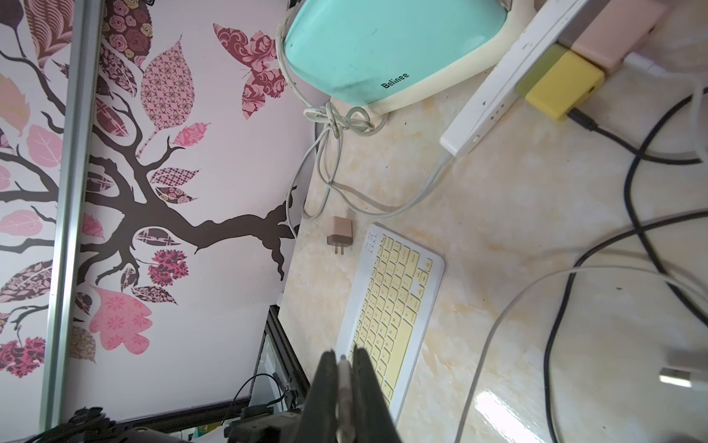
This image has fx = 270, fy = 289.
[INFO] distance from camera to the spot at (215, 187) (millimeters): 598
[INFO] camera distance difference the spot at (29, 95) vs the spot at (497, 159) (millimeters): 114
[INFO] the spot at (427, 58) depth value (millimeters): 302
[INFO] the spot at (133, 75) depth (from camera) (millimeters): 466
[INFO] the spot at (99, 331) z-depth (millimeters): 554
